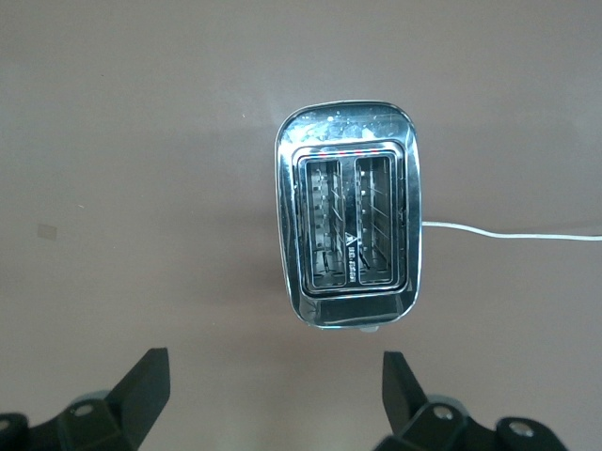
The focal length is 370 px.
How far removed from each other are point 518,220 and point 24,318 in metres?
0.830

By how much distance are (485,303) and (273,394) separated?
1.298 ft

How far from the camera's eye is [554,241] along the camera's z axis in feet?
1.918

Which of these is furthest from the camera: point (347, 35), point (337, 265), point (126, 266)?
point (126, 266)

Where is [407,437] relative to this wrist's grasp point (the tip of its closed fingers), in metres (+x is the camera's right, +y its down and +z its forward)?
(0.038, -0.004, -0.069)

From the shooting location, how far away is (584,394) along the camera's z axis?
63.7 centimetres

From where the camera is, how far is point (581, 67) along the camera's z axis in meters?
0.536

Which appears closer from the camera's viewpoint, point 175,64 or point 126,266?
point 175,64

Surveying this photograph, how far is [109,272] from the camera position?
0.592 metres

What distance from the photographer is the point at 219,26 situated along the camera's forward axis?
524 millimetres

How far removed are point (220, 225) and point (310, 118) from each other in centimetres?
27.0

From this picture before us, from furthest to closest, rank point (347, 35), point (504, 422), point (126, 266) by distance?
point (126, 266) > point (347, 35) > point (504, 422)

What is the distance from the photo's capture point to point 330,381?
0.631 m

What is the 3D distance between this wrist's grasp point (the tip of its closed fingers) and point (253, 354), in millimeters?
490

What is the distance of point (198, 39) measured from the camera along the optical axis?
52.7cm

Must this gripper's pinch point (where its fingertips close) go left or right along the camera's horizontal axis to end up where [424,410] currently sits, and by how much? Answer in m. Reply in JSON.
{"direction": "right", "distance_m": 0.048}

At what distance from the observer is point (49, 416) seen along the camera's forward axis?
25.24 inches

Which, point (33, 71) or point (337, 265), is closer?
point (337, 265)

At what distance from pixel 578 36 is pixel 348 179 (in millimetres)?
444

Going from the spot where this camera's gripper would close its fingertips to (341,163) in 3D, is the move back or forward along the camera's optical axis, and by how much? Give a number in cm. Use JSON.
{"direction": "forward", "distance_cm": 21.7}

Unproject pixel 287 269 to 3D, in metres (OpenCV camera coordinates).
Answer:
(-0.018, 0.047, 0.406)

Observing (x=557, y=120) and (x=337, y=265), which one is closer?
(x=337, y=265)

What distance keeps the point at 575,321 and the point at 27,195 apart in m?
0.921

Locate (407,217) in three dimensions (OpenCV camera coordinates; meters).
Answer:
(0.113, -0.010, 0.395)

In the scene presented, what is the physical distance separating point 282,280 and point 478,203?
1.101ft

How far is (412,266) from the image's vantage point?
16.01 inches

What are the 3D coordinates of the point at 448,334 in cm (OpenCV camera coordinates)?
(24.6, 18.2, 61.5)
